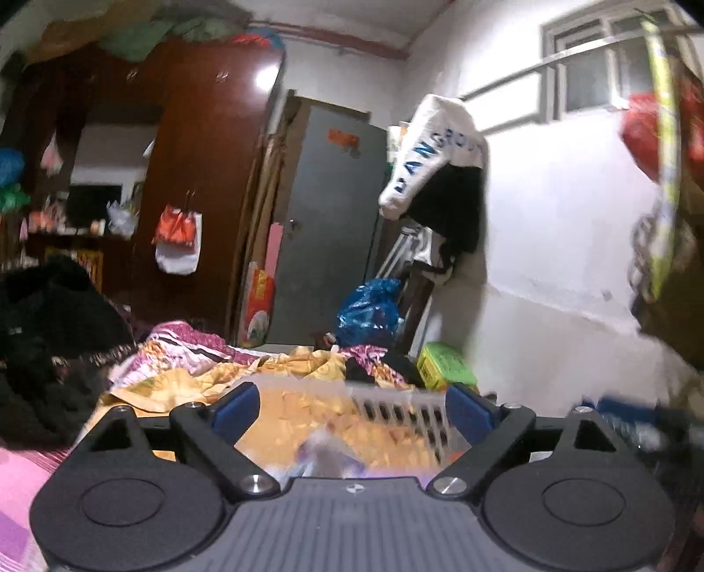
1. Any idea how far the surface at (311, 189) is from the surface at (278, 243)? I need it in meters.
Roughly 0.506 meters.
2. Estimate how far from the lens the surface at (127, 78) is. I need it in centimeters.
Roughly 155.5 centimeters.
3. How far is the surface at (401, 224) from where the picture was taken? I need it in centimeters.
Roughly 236.5 centimeters.
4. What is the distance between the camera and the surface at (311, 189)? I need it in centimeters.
Roughly 247.1 centimeters.
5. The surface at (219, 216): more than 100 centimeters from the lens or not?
Yes.
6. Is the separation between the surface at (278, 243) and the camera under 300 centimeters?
Yes.
